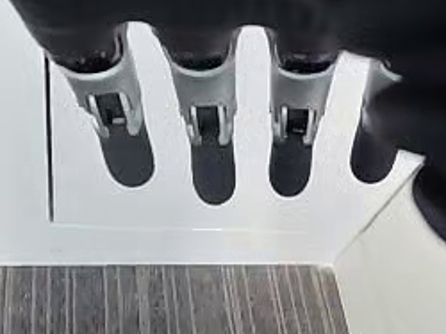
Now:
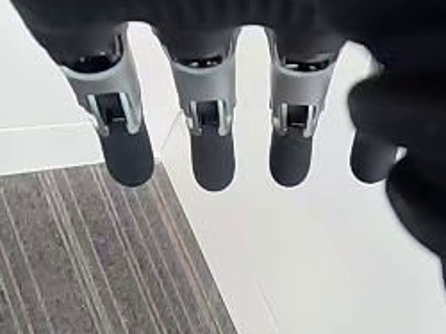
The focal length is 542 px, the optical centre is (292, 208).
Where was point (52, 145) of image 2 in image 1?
[237, 242]
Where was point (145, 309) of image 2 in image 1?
out of view
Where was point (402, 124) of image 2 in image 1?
on the gripper
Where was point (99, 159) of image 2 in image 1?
[272, 259]
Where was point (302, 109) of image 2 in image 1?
on the gripper
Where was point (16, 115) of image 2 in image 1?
[216, 214]
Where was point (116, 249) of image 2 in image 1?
out of view
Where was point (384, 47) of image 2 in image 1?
on the gripper
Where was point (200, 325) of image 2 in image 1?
out of view
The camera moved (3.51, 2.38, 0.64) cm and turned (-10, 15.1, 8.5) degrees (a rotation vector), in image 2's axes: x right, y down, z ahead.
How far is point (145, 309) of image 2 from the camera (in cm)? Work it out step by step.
Same point in image 1: out of view, so can't triangulate
Depth ≈ 68.2 cm
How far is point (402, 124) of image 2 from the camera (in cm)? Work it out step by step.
Same point in image 1: it moves with the camera, so can't triangulate
Depth ≈ 7.0 cm
